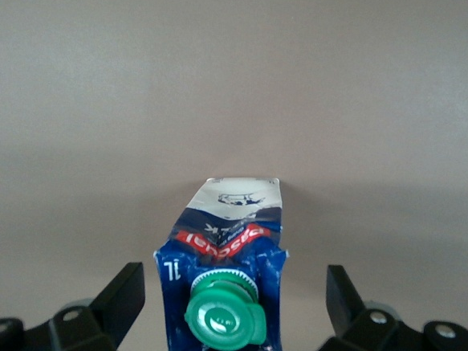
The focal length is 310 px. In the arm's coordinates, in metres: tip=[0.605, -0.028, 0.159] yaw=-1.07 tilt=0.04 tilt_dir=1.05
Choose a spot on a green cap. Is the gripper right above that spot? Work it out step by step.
Green cap: at (225, 318)
Going straight down, the gripper lands at: (238, 272)
Error right in the picture ≈ -0.003 m
Error up in the picture ≈ -0.005 m
Picture right, in the arm's axes = (cos(yaw), sin(yaw)) = (cos(-1.07), sin(-1.07)) = (0.480, -0.877)
Picture up, in the arm's axes = (-sin(yaw), cos(yaw)) = (0.877, 0.480)
Move = error right × picture right + error up × picture up = -0.003 × (0.480, -0.877) + (-0.005) × (0.877, 0.480) = (-0.006, 0.000) m
Goal = tip + move = (0.605, -0.028) + (-0.006, 0.000) = (0.599, -0.028) m
Distance to move = √((-0.006)² + 0.000²) = 0.006 m
Lined up (within 0.02 m)? 0.006 < 0.02, so yes
